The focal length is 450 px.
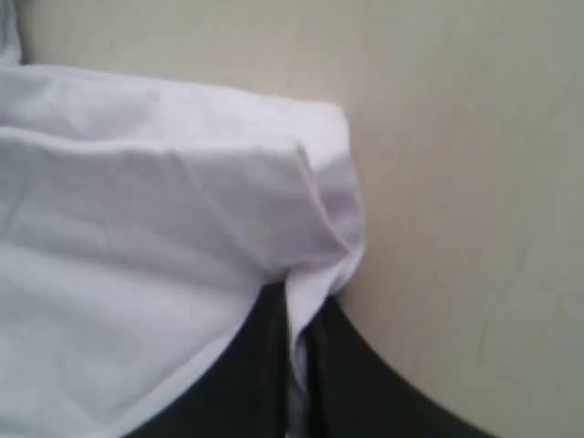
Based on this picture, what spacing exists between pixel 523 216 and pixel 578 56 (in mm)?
33

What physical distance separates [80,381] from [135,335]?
2.7 cm

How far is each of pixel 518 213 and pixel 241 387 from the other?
68 millimetres

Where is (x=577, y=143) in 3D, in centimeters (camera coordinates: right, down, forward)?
(5.7, -1.1, 9.1)

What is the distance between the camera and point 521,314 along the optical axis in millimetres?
106

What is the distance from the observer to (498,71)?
0.090 m

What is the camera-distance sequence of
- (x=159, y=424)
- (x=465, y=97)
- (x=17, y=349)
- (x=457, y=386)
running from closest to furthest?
(x=159, y=424)
(x=465, y=97)
(x=457, y=386)
(x=17, y=349)

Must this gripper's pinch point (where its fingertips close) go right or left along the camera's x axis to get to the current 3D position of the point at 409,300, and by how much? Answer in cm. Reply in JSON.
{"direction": "right", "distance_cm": 2.8}

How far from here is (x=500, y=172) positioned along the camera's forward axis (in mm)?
96

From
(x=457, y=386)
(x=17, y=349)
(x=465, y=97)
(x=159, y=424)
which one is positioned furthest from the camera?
(x=17, y=349)

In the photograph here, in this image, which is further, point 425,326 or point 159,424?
point 425,326

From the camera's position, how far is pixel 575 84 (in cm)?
8.7

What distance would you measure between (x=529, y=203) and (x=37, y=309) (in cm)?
13.8

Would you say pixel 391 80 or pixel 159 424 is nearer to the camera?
pixel 159 424

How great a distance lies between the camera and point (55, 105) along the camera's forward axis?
12.3 cm

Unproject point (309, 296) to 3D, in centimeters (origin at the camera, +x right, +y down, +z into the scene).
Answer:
(0.5, 2.3, 10.6)

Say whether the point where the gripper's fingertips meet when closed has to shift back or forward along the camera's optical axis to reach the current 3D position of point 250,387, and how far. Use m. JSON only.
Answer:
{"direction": "back", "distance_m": 0.048}

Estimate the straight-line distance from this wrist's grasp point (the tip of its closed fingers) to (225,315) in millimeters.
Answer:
19

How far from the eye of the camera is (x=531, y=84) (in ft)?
0.293

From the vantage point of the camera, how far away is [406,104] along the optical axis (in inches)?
3.79

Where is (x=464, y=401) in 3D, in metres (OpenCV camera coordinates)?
(0.044, 0.051, 0.115)

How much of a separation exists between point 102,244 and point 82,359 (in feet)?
0.122

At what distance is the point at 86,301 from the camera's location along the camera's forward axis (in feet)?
0.432

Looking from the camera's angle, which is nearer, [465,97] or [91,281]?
[465,97]

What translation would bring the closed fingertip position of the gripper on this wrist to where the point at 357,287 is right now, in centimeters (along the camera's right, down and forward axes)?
(1.5, -0.9, -0.6)

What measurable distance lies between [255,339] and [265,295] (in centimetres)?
2.1

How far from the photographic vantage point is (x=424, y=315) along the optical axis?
11.1 cm
